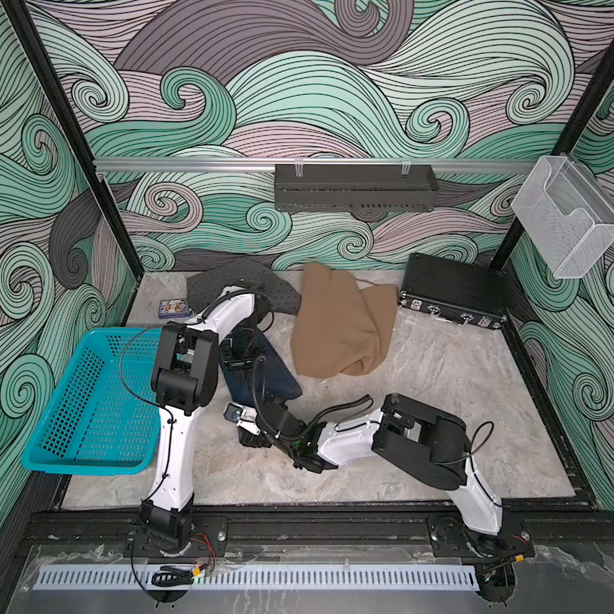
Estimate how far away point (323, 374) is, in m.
0.987
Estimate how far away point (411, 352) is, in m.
1.043
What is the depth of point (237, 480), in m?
0.824
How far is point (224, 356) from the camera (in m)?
0.854
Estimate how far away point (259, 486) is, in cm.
81.5
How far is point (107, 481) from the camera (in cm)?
82.3
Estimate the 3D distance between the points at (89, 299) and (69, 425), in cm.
33.0
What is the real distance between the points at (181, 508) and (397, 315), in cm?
76.2
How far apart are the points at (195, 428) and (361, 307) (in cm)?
62.8
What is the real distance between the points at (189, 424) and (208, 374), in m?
0.095
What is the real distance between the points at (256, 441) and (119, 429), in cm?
34.9
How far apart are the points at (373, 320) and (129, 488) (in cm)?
73.5
